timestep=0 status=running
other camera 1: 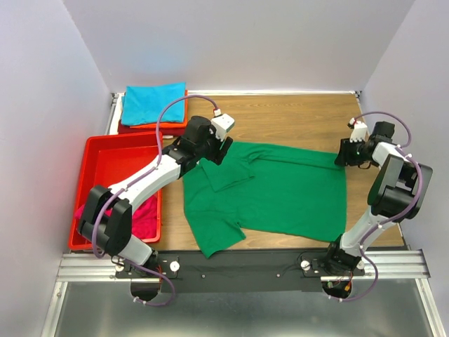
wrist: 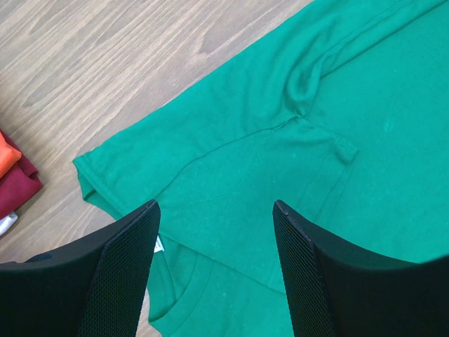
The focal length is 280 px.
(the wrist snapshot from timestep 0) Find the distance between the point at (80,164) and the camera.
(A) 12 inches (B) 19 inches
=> A
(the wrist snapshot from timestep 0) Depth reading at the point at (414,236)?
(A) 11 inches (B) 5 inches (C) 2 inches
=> A
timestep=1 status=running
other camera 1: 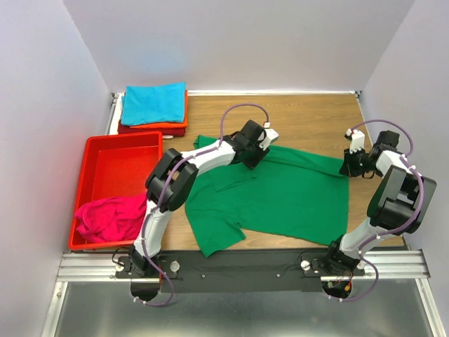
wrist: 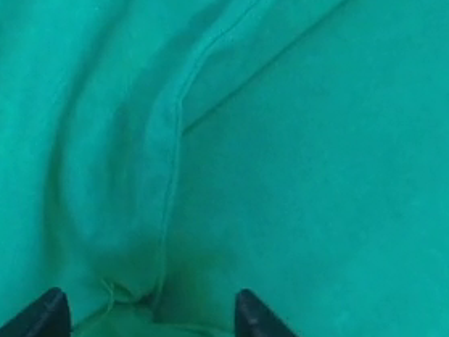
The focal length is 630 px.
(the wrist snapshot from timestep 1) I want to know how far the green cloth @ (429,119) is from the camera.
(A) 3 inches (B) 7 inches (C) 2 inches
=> B
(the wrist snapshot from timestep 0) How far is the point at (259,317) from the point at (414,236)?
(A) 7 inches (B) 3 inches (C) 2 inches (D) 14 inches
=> A
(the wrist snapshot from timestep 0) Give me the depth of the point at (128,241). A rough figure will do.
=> 4 inches
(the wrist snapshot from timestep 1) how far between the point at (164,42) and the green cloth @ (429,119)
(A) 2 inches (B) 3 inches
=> B
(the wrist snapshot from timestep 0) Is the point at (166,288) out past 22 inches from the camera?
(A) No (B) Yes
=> A
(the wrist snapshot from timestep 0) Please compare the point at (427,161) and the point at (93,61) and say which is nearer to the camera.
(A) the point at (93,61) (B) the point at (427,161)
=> B
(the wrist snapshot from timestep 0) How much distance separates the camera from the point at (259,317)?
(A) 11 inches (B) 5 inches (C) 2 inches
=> A
